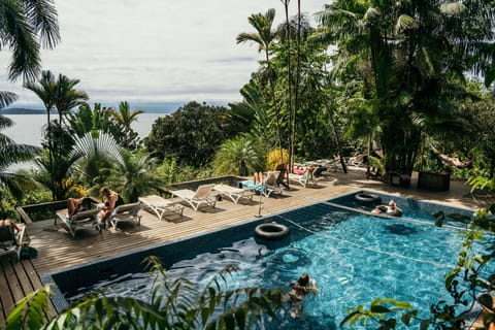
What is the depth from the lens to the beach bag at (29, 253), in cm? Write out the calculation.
Opposite edges: (20, 252), (38, 252)
True span parallel to the image plane ≈ 38.4 cm
Span in the image = 38 − 20 = 18 px
Focal length ≈ 330 px
Distance from the camera = focal length × true span ÷ span in the image = 330 × 38.4 ÷ 18 = 704.0 cm
